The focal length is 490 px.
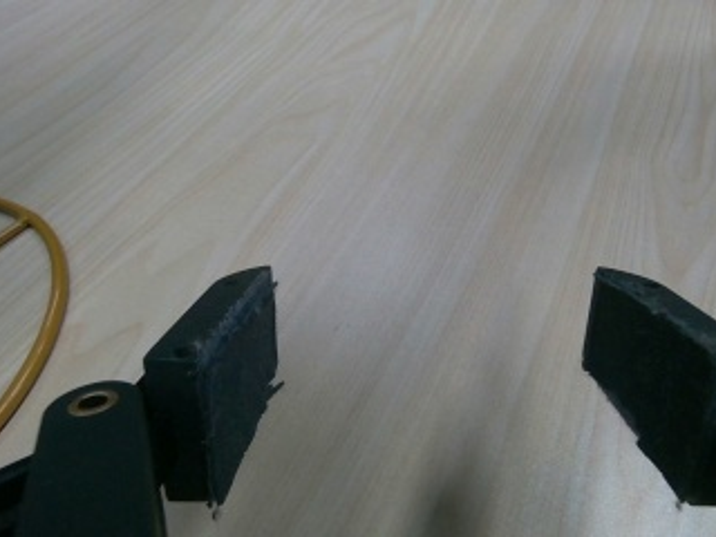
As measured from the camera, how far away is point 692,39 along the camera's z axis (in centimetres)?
25.0

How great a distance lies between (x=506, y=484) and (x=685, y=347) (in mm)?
81

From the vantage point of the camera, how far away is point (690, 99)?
22.2 cm

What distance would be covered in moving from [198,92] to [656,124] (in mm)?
230

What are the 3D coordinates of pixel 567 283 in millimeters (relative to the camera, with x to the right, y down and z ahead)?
(76, 5, 171)

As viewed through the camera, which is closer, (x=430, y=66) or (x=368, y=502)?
(x=368, y=502)

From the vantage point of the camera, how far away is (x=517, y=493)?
134mm

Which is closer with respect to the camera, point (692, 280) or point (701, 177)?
point (692, 280)

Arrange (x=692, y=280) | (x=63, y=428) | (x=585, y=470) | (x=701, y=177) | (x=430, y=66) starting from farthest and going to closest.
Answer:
(x=430, y=66) > (x=701, y=177) > (x=692, y=280) > (x=585, y=470) > (x=63, y=428)

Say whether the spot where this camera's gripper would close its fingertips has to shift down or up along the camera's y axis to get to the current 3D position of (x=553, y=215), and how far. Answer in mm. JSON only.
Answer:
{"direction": "up", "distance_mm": 29}

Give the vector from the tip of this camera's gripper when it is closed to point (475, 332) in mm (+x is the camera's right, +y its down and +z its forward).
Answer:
(23, 14, 51)

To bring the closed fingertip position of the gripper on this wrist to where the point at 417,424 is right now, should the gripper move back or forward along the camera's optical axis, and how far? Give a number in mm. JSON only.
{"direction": "forward", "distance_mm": 36}

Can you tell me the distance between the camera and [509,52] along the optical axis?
0.848ft

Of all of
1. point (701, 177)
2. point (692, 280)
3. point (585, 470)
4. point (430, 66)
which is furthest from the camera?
point (430, 66)

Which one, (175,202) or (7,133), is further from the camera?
(7,133)

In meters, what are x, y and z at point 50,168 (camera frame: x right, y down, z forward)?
(-0.146, -0.048, 0.241)

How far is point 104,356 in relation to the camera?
0.577 ft

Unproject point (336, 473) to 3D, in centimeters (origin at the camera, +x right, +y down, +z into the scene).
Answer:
(-0.6, 6.0, 14.3)

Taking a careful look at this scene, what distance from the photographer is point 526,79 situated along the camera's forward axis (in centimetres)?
24.3

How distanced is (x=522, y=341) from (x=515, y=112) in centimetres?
12.2

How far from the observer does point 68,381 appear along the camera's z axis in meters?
0.171

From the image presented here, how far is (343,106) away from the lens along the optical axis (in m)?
0.245

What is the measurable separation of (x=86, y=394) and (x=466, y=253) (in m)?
0.140

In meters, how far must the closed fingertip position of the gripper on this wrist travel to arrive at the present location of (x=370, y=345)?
0.058

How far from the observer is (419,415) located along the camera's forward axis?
15.0 cm

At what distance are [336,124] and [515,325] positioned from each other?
13.3 cm

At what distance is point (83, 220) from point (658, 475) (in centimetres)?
23.4
